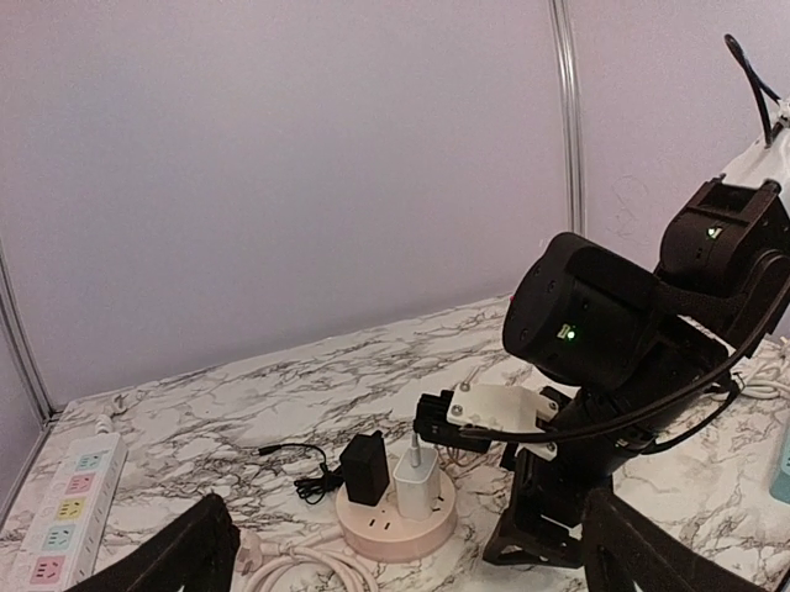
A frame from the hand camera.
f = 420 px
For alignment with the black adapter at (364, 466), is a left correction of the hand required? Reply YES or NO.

YES

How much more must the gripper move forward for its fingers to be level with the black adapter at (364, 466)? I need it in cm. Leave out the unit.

16

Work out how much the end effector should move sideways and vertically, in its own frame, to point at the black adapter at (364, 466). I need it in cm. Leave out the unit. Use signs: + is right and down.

(-3, 15)

